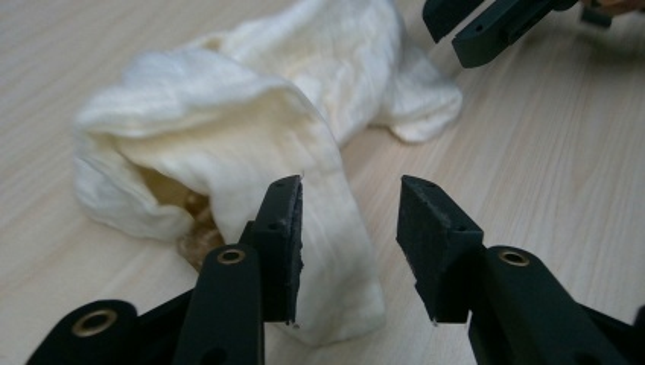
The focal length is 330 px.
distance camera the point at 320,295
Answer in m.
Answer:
0.111m.
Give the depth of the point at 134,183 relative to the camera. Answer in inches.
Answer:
4.7in.
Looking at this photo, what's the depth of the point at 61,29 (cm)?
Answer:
22.5cm.
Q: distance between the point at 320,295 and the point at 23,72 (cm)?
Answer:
23.2cm.
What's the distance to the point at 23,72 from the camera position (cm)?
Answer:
20.3cm.
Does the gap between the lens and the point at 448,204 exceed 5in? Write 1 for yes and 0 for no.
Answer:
0
